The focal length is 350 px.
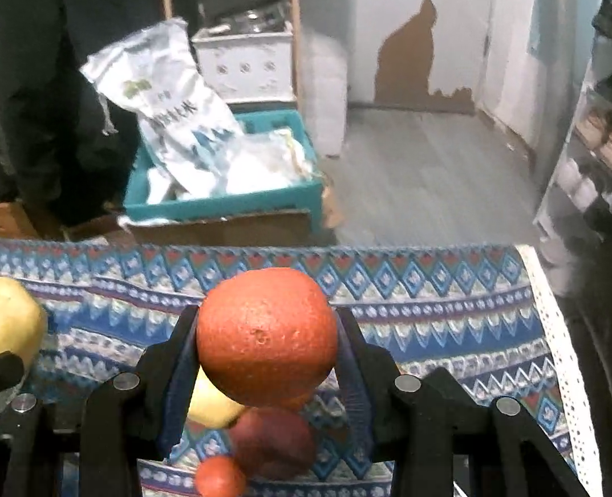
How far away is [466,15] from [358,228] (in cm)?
122.3

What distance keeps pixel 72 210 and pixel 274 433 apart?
93.4cm

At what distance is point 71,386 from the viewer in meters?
0.294

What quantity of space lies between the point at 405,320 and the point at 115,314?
34.1cm

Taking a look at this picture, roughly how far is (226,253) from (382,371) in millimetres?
375

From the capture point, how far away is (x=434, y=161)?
1304 millimetres

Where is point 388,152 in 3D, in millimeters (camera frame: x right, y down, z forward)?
(332, -376, 1341)

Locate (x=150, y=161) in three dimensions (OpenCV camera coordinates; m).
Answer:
(-0.331, -0.187, 0.685)

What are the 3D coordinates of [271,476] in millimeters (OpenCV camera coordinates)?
(-24, 199, 258)

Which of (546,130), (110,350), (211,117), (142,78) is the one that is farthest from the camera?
(546,130)

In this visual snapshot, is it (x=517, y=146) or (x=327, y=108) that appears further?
(x=517, y=146)

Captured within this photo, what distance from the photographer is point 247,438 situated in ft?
0.839

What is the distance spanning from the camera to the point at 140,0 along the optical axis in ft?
1.868

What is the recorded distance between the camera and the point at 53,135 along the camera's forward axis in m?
0.566

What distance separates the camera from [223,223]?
0.602 meters

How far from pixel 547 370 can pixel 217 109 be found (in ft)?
2.365

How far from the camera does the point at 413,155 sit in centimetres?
133.3

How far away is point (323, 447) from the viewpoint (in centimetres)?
30.3

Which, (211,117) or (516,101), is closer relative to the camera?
(211,117)

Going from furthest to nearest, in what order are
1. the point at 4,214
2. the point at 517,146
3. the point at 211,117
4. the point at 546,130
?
1. the point at 517,146
2. the point at 546,130
3. the point at 4,214
4. the point at 211,117

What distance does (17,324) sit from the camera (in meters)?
0.131

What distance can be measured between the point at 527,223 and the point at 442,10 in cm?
101.9

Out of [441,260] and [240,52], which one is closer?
[441,260]
